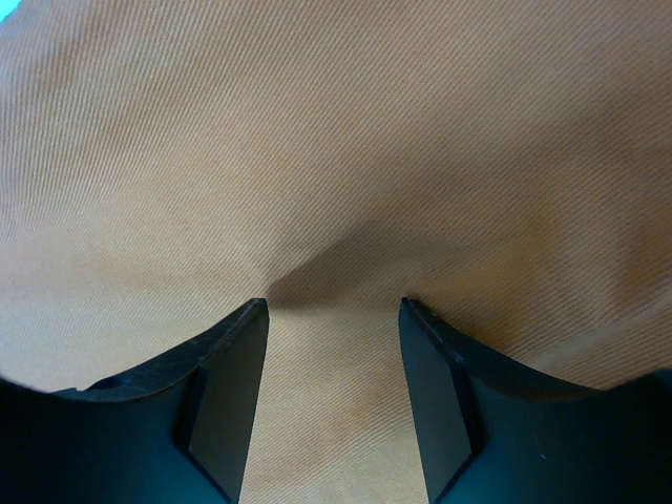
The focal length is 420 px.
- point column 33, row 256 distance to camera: 18.2 cm.
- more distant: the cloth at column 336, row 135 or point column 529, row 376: The cloth at column 336, row 135.
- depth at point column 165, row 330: 18.2 cm.
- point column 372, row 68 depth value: 12.3 cm.
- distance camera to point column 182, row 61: 14.0 cm.
